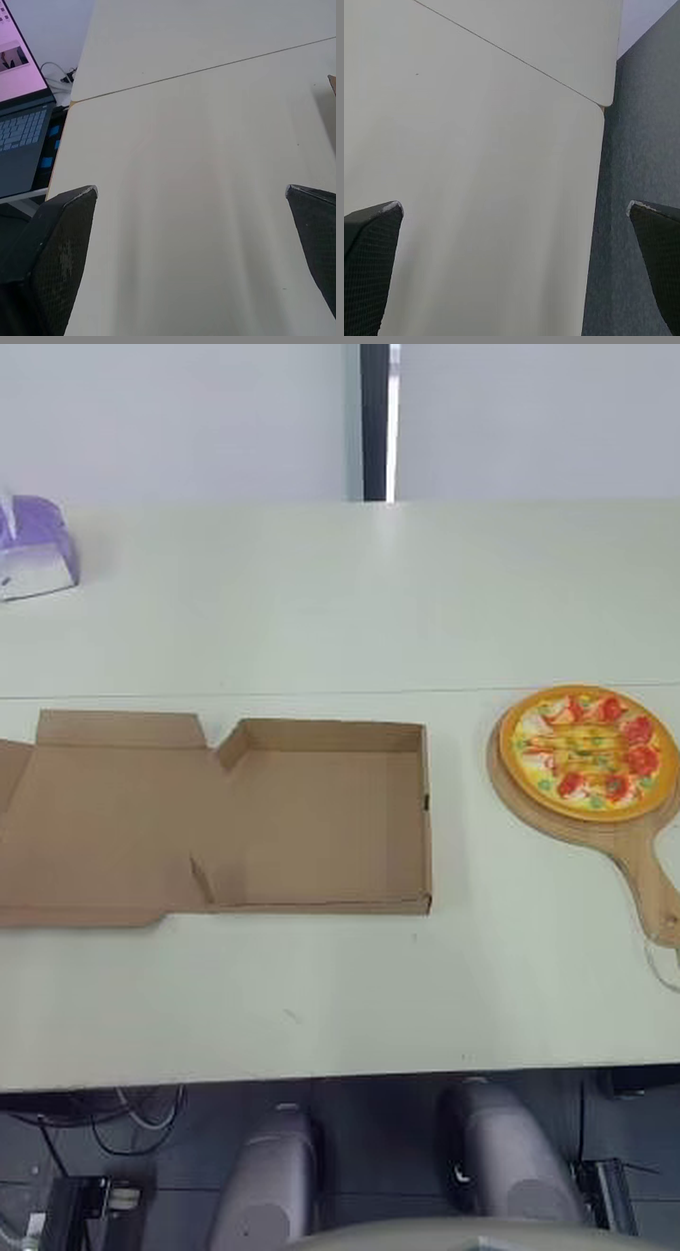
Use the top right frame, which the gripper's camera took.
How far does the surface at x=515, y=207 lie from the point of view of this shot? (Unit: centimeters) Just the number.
22.4
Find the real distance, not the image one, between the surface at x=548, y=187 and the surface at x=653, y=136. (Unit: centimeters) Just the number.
11.1
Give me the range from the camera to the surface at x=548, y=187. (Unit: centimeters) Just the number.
24.4
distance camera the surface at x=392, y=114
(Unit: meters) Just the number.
0.212
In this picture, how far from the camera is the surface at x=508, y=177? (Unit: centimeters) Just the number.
23.1
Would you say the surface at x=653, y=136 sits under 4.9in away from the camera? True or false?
False.
